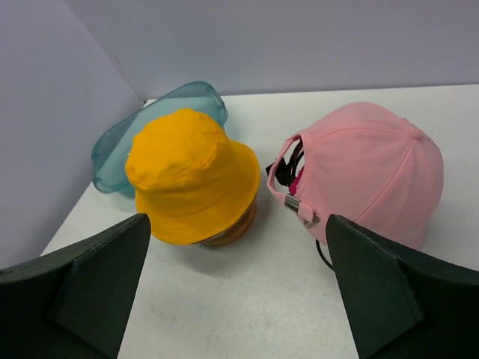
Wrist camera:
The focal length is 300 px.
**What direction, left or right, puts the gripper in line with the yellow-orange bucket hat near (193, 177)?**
left

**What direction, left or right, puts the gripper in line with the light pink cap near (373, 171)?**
right

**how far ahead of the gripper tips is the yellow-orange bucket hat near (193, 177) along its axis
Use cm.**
19.3

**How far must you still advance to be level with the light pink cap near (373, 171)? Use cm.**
10.6

